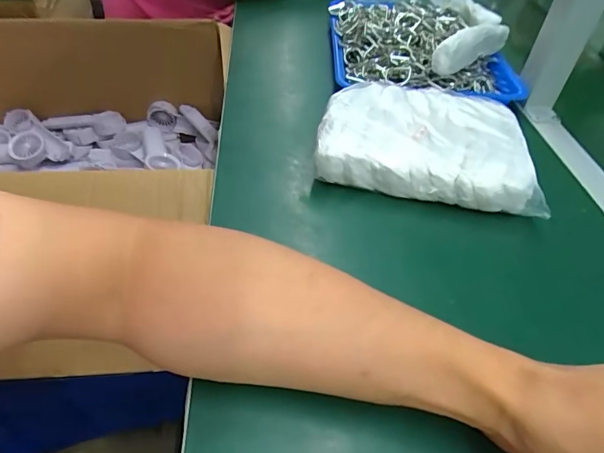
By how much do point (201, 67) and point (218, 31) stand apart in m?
0.157

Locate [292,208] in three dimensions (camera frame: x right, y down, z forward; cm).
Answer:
(-0.9, -1.7, 40.8)

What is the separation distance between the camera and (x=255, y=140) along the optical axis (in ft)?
1.564

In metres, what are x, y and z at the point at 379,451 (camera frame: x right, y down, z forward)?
(0.047, 0.137, 0.256)

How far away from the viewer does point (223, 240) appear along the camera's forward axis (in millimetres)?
281

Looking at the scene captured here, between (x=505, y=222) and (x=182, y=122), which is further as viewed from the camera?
(x=182, y=122)

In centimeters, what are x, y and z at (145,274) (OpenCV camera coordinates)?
(-9.4, 2.9, 25.1)

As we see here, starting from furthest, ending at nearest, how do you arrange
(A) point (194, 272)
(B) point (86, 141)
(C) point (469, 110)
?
1. (B) point (86, 141)
2. (C) point (469, 110)
3. (A) point (194, 272)

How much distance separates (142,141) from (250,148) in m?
0.511

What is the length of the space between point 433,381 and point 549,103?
46.5 centimetres

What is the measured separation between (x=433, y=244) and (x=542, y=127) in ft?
0.880

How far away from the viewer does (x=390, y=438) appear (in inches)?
10.22

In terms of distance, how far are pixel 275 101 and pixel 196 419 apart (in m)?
0.391

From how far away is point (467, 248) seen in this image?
38.4cm

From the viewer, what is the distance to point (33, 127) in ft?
2.781

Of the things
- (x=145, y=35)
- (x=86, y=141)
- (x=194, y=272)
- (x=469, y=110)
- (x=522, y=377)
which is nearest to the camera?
(x=522, y=377)

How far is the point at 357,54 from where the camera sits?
0.598 metres

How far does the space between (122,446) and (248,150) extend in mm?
326

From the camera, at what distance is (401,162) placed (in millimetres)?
396

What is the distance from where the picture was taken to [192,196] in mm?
463

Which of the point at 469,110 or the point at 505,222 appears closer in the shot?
the point at 505,222

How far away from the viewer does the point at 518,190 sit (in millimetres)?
389

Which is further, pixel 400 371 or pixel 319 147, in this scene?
pixel 319 147
